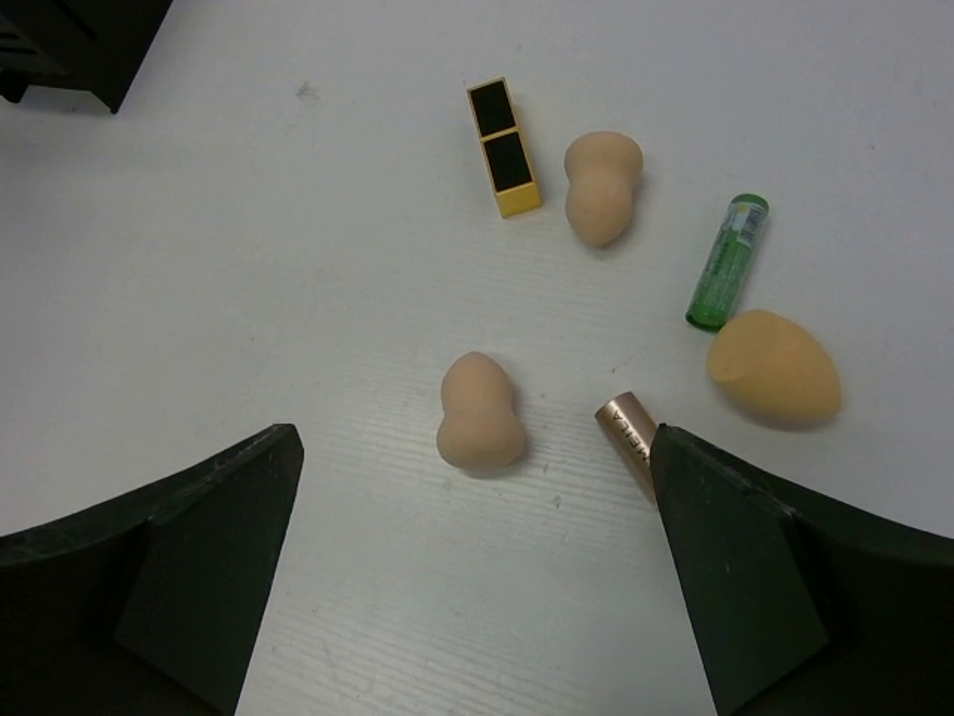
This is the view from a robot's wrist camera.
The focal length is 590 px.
If this photo were rotated 180 degrees, would the rose-gold tube end up left of centre? yes
If a line-scan sensor read this frame column by column starting from the right edge, which would it capture first, the peach sponge or the rose-gold tube? the rose-gold tube
